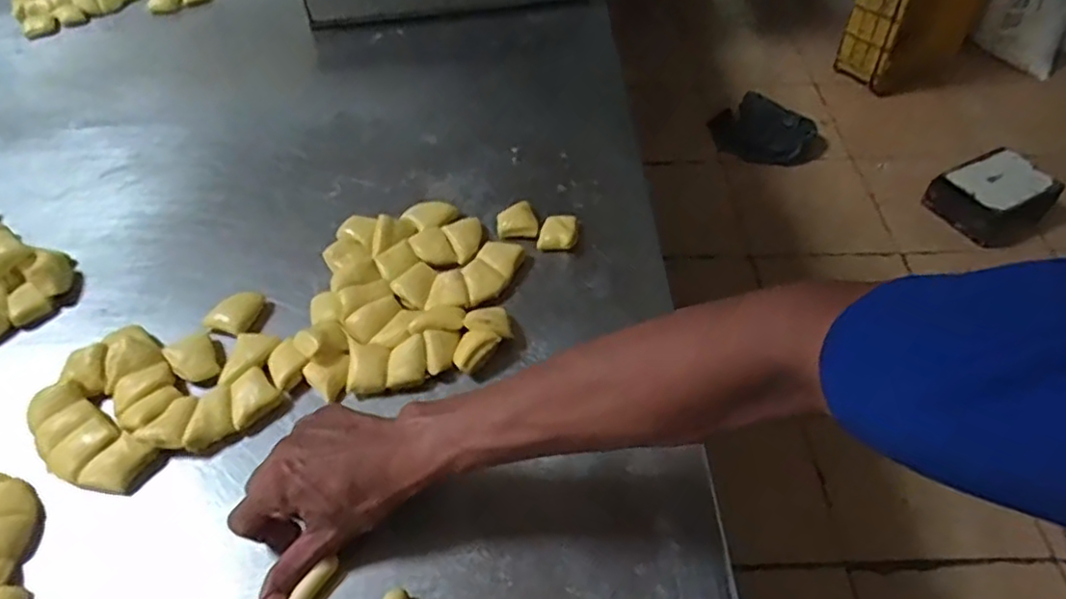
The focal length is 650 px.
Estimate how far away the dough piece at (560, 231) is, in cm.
64.4
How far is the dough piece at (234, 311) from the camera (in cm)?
58.8
